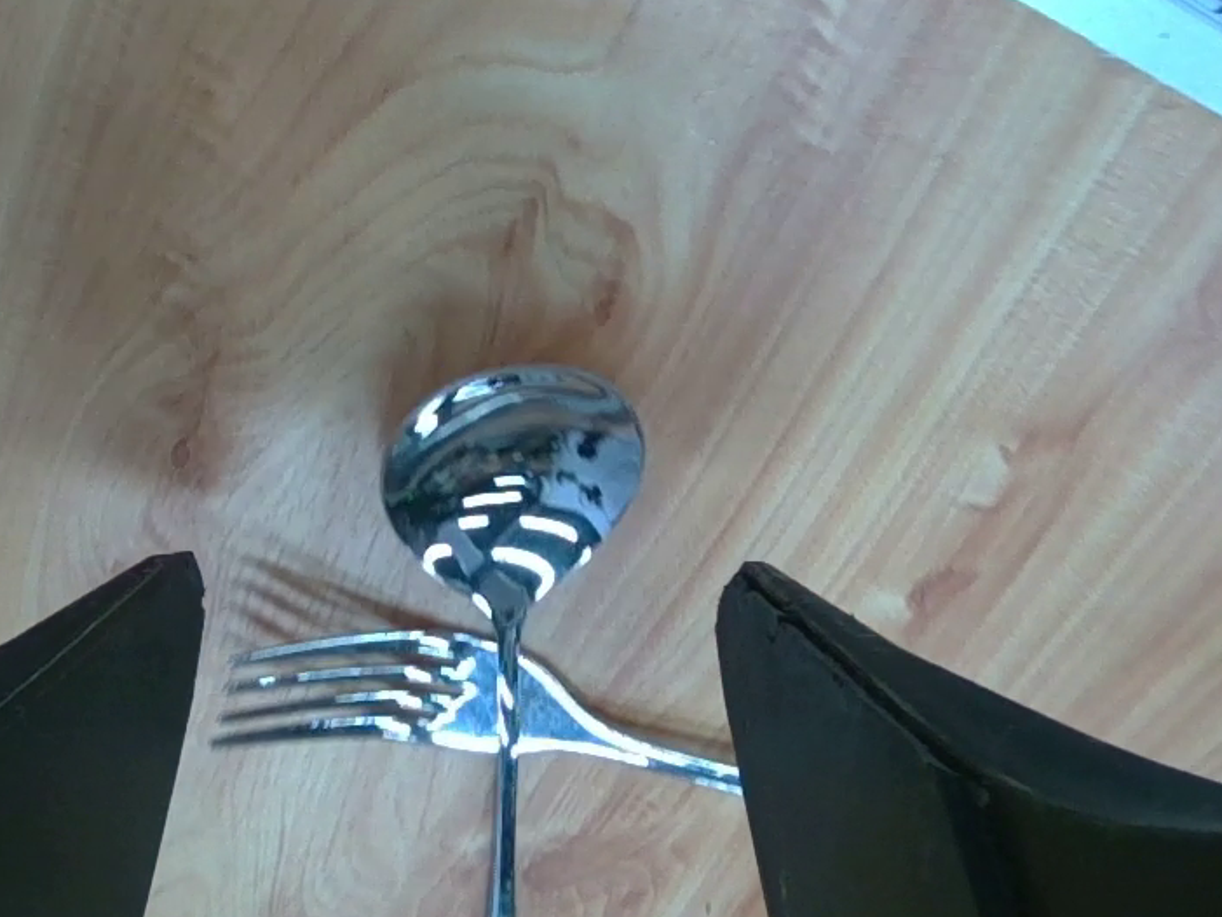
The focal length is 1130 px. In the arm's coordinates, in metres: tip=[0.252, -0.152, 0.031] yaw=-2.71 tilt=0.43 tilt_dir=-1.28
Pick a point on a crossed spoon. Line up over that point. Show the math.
Crossed spoon: at (513, 466)
Spot straight below the gripper: (450, 556)
Error right in the image ≈ 0.009 m
Error up in the image ≈ 0.015 m
Image right, in the arm's axes = (cos(yaw), sin(yaw)) = (cos(-2.71), sin(-2.71)) = (-0.908, -0.418)
Image up, in the arm's axes = (-sin(yaw), cos(yaw)) = (0.418, -0.908)
Move = error right × image right + error up × image up = 0.009 × (-0.908, -0.418) + 0.015 × (0.418, -0.908) = (-0.002, -0.017) m
Goal = tip + move = (0.252, -0.152) + (-0.002, -0.017) = (0.250, -0.169) m
Length of the move = √((-0.002)² + (-0.017)²) = 0.017 m
Lined up before the move (within 0.02 m)? 0.017 < 0.02, so yes
